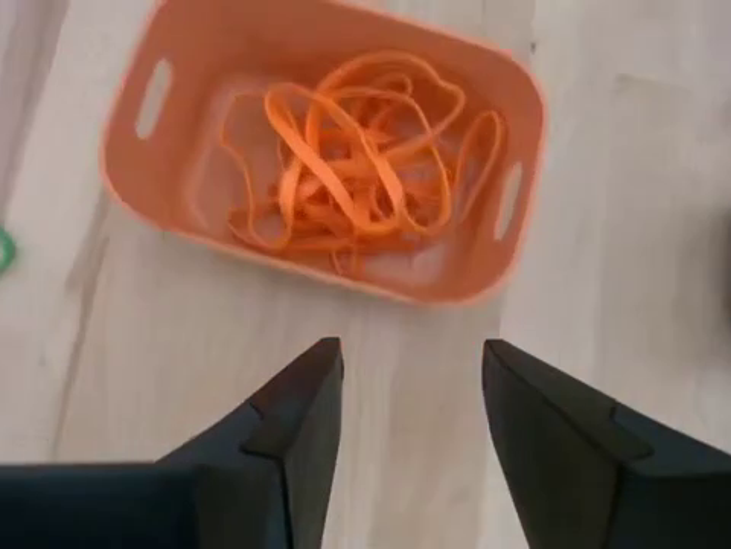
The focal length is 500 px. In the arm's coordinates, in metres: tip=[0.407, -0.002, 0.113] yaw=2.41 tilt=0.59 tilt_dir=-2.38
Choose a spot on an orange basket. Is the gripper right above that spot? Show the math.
Orange basket: at (320, 145)
Spot straight below the gripper: (376, 376)
Error right in the picture ≈ -0.027 m
Error up in the picture ≈ 0.097 m
Picture right, in the arm's axes = (cos(yaw), sin(yaw)) = (cos(2.41), sin(2.41)) = (-0.744, 0.668)
Picture up, in the arm's axes = (-sin(yaw), cos(yaw)) = (-0.668, -0.744)
Move = error right × picture right + error up × picture up = -0.027 × (-0.744, 0.668) + 0.097 × (-0.668, -0.744) = (-0.045, -0.090) m
Goal = tip + move = (0.407, -0.002) + (-0.045, -0.090) = (0.362, -0.092) m
Length of the move = √((-0.045)² + (-0.090)²) = 0.101 m
Lined up (within 0.02 m)? 0.101 ≥ 0.02, so no
